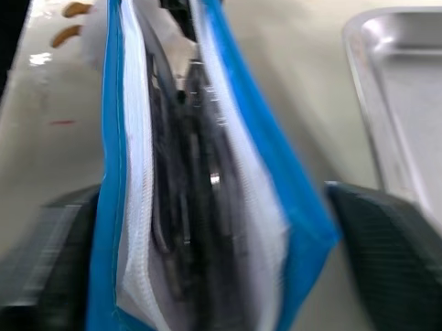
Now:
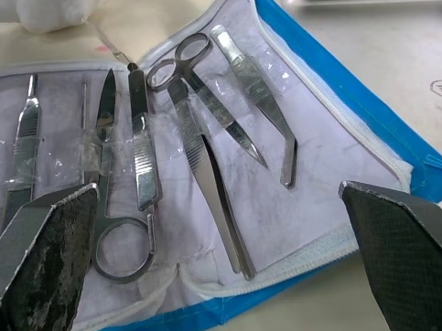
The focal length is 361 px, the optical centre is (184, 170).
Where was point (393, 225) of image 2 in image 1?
on the gripper
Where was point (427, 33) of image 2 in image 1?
out of view
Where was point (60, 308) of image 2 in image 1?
on the gripper
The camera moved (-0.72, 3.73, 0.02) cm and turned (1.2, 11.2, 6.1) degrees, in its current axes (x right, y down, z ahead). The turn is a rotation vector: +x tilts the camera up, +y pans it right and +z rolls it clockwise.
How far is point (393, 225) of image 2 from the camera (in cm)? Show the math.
Same point in image 1: it moves with the camera, so can't triangulate
Estimated depth ≈ 7.5 cm
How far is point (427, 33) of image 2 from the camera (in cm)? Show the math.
Same point in image 1: out of view, so can't triangulate
Estimated depth ≈ 23.6 cm
